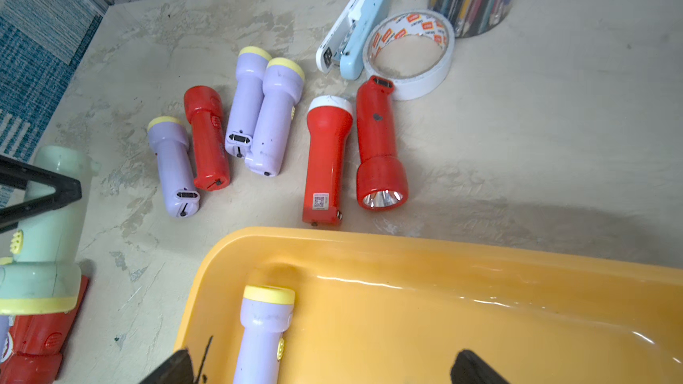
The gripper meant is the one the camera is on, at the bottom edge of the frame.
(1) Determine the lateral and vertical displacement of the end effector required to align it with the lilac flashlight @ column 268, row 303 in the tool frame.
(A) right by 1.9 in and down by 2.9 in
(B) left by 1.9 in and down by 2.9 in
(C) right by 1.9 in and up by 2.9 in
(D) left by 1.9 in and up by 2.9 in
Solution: B
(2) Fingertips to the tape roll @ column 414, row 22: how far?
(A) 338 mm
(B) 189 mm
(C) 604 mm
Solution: A
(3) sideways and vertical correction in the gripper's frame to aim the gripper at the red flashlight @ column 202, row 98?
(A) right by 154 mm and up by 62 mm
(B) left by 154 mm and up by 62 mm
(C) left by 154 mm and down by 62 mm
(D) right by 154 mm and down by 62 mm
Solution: B
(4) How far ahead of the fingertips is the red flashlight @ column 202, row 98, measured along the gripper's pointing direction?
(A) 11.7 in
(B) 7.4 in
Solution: A
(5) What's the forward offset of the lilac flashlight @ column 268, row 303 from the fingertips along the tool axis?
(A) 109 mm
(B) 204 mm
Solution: A
